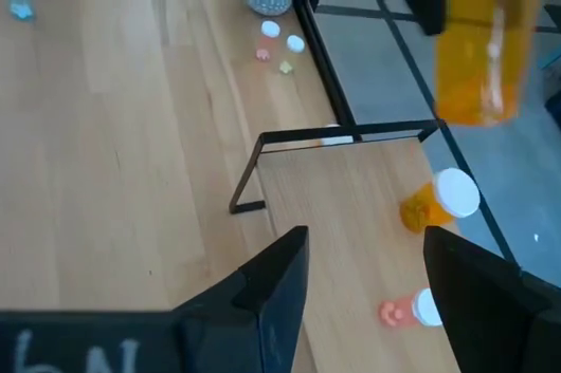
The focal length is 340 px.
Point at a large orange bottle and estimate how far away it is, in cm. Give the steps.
Position in the image: (486, 37)
Edges: (437, 51), (527, 68)
Apparent size = √((527 − 437)² + (68 − 51)²) = 92 px
Real size ≈ 4.1 cm
Distance from the camera = focal length × real size / apparent size = 340 × 4.1 / 92 = 15.2 cm
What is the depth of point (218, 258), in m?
0.40
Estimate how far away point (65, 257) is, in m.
0.34
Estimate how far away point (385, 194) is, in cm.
34.9
